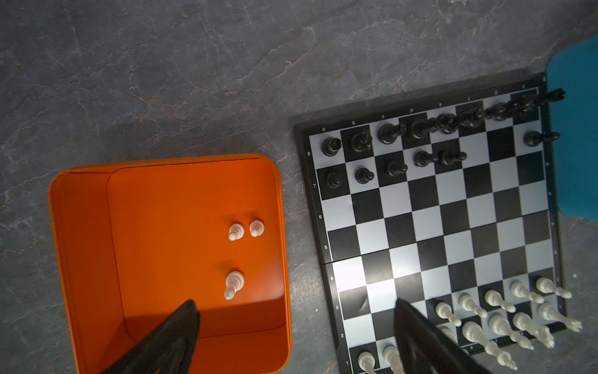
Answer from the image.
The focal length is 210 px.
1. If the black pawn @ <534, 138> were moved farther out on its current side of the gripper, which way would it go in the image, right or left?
Right
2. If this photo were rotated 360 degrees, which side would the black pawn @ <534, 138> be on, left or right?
Right
